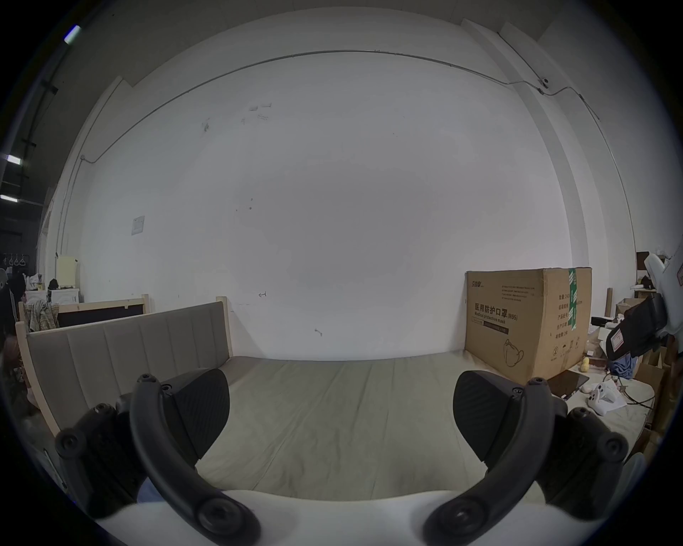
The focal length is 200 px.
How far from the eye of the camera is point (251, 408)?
594 mm

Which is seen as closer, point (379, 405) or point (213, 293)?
point (379, 405)

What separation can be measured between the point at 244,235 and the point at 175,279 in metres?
0.680

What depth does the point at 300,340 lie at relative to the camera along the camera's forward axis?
3.727 feet

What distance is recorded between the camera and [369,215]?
3.719ft

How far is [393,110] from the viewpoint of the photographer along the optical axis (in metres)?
1.135

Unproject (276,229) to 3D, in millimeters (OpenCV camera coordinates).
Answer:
(-389, -264, 1150)

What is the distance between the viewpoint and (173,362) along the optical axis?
0.607 meters

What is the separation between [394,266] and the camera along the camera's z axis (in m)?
1.128

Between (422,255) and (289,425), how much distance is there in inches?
41.90

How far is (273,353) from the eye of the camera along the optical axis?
1.138 m

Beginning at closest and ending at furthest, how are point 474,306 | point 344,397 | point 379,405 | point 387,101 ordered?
1. point 379,405
2. point 344,397
3. point 474,306
4. point 387,101

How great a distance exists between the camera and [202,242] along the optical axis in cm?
115.6

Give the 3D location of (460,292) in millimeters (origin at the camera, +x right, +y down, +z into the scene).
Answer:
(735, 116, 1114)

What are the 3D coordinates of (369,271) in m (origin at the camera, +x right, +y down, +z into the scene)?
(0.153, -0.013, 1.132)

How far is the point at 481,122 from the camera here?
1.092 metres

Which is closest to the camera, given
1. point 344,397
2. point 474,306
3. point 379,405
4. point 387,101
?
point 379,405

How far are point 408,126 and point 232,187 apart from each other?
1289 millimetres

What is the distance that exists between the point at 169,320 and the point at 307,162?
1.154 meters

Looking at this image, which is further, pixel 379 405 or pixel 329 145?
pixel 329 145

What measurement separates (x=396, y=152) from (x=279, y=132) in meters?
0.819

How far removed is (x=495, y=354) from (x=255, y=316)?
136.1 centimetres
